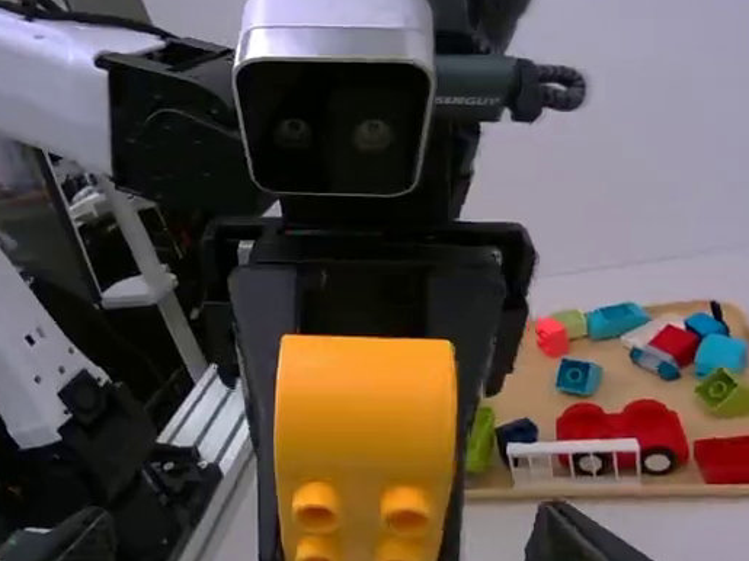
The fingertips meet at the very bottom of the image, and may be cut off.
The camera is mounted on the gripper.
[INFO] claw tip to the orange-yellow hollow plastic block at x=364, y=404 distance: 2.3 centimeters
